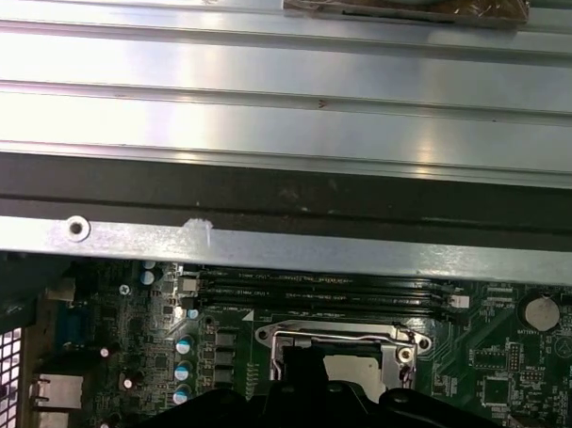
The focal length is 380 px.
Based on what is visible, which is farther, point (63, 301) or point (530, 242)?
point (63, 301)

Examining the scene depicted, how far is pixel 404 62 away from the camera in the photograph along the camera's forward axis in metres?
0.25

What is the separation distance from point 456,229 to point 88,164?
70 mm

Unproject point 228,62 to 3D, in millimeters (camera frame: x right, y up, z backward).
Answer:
(-38, 101, -248)

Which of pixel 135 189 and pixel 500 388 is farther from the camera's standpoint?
pixel 500 388

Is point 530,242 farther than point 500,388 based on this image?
No

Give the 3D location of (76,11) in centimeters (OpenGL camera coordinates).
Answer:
(-13.8, 13.4, -24.4)

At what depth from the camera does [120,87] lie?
24.7 cm

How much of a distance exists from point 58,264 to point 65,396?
0.07 metres

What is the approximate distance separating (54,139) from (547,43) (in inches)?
13.20

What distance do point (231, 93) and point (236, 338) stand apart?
0.16 meters

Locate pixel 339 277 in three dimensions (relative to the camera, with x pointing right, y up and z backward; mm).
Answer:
(31, -37, -216)

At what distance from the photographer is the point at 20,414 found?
0.577 ft

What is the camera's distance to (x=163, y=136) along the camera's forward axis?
24.9 centimetres

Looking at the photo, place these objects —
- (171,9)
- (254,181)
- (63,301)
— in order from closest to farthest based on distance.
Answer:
(254,181), (63,301), (171,9)

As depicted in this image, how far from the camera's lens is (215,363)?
0.689 ft

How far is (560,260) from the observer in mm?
71

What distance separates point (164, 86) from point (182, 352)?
169 millimetres

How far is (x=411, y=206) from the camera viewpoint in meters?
0.07

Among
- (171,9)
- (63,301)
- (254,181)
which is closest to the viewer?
(254,181)

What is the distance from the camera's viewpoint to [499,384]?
0.22 metres

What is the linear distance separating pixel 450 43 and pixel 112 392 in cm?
30.6

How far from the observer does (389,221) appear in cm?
7.0
